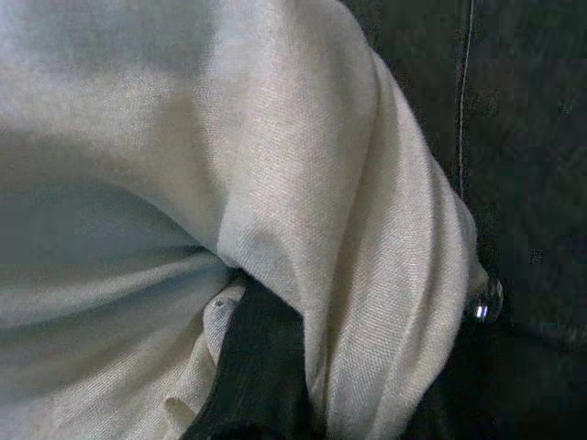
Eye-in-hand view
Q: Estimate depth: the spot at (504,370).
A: It's roughly 3.1 inches from the lens.
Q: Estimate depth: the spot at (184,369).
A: It's roughly 3.3 inches from the lens.
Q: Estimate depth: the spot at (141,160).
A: It's roughly 2.4 inches from the lens.
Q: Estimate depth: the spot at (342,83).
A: It's roughly 2.4 inches from the lens.
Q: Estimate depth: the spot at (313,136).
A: It's roughly 2.2 inches from the lens.
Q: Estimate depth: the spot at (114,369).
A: It's roughly 3.3 inches from the lens.
